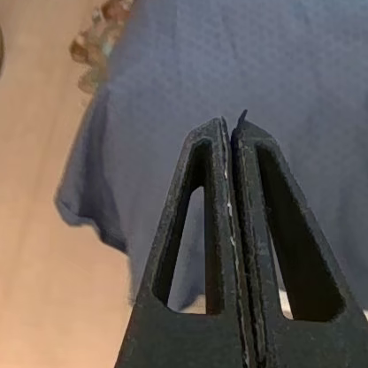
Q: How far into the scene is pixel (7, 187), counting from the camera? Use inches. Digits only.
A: 45.5
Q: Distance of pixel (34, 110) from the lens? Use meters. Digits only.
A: 1.256
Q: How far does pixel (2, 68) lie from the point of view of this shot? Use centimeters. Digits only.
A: 133.5
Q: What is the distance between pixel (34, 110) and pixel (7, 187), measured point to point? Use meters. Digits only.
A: 0.199
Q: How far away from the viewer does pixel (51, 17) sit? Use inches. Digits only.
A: 55.5
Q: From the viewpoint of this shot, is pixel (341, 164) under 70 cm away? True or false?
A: True
